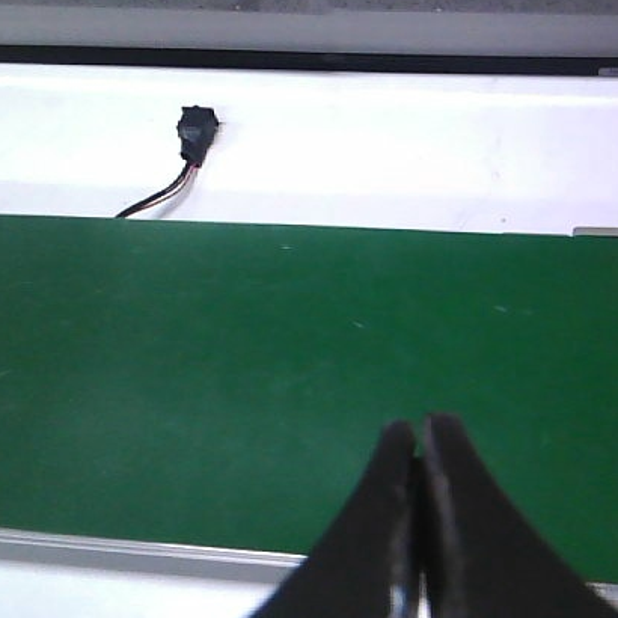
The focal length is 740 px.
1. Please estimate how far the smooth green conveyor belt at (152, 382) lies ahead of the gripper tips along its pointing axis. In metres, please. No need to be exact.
0.18 metres
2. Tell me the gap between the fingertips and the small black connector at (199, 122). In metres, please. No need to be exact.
0.40 metres
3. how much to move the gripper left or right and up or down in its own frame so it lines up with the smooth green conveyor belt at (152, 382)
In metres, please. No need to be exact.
Left by 0.11 metres; down by 0.08 metres
